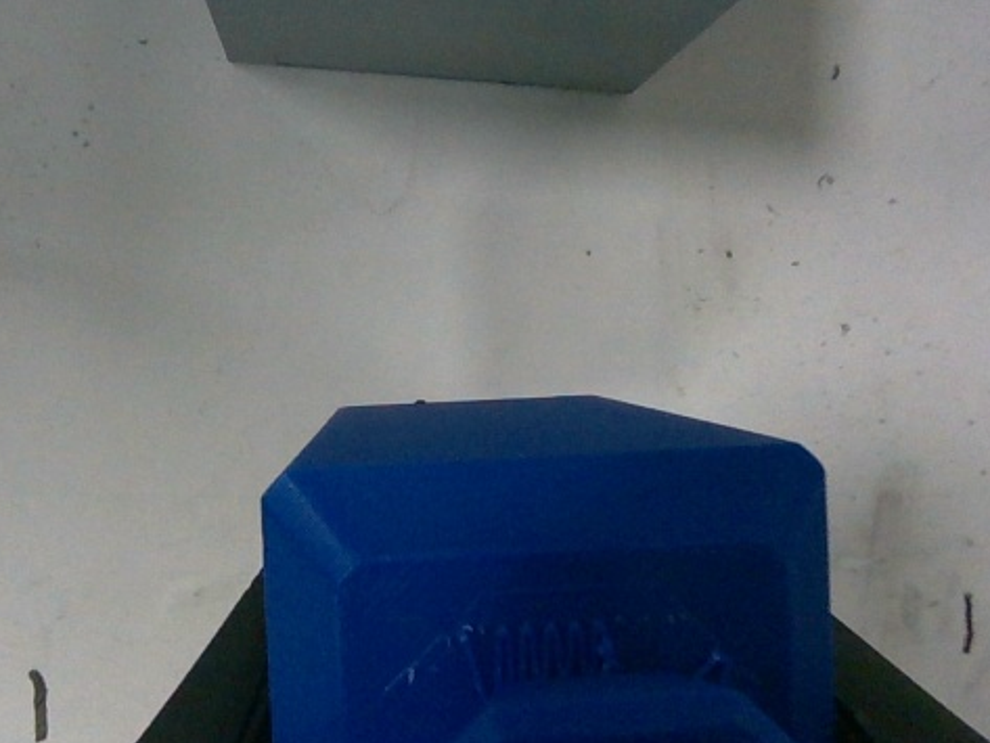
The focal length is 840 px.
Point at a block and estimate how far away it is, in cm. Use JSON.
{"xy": [549, 610], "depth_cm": 6.1}
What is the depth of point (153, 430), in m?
0.180
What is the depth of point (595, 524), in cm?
6.4
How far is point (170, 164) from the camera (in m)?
0.180
